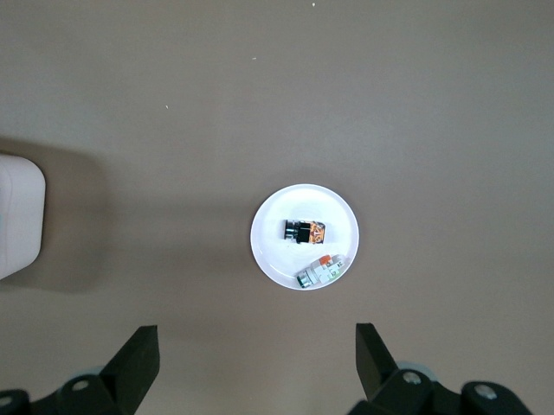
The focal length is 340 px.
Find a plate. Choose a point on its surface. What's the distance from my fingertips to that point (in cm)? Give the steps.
Where the fingertips would meet: pixel (256, 330), depth ~ 16.4 cm
Plate: pixel (281, 258), depth ~ 59.2 cm
Ahead = object depth - fingertip depth = 59.2 - 16.4 = 42.8 cm
Right of the fingertips ~ 1.6 cm
Down from the fingertips ~ 2.9 cm
Straight-line distance = sqrt(ahead**2 + right**2 + down**2) = sqrt(42.8**2 + 1.6**2 + 2.9**2) = 42.9 cm
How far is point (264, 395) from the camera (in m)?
0.625
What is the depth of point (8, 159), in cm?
51.1
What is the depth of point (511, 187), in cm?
57.4
